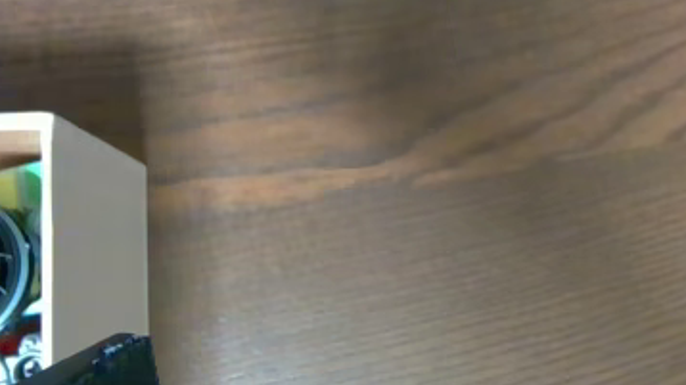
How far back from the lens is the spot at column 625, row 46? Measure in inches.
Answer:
12.9 in
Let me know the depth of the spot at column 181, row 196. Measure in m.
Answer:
0.316 m
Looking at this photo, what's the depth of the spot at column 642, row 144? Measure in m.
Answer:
0.319 m
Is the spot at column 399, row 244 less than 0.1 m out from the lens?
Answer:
no
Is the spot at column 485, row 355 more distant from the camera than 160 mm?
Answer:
yes
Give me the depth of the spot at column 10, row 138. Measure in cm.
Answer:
23.6 cm
